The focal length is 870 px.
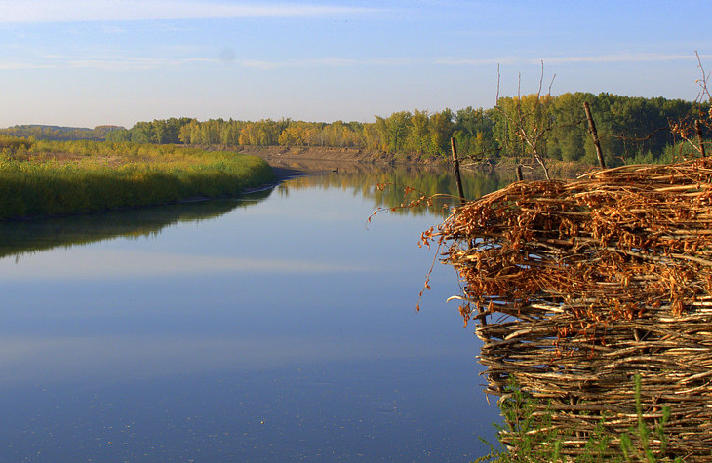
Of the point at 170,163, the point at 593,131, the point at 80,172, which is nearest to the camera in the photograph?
the point at 593,131

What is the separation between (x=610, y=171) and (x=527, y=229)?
459 mm

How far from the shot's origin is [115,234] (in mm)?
23827

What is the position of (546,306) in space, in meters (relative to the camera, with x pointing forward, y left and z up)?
(3.93, -0.85, -0.33)

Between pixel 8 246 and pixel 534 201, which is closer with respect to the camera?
pixel 534 201

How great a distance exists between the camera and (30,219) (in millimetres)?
27062

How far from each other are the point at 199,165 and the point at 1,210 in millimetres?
23214

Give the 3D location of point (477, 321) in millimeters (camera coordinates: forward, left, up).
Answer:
(4152, -573, -422)

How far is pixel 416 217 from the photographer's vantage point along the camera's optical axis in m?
32.0

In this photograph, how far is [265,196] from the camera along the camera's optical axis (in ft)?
143

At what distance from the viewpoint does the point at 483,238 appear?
4018 mm

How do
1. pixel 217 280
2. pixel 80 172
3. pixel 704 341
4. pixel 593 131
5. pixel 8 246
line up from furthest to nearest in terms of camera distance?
pixel 80 172 → pixel 8 246 → pixel 217 280 → pixel 593 131 → pixel 704 341

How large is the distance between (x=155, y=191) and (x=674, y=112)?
36.2 m

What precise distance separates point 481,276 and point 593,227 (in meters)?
0.54

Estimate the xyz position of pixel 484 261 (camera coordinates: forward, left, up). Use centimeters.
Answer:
(396, -58, -13)

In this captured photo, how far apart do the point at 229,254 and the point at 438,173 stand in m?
56.8

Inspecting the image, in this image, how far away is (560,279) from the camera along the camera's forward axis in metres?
3.86

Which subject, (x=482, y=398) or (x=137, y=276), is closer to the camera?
(x=482, y=398)

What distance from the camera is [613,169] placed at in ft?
12.8

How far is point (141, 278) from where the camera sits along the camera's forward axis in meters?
16.2

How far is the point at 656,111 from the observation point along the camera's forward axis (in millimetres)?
59066

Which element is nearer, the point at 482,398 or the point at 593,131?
the point at 593,131

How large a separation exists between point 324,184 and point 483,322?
5241cm
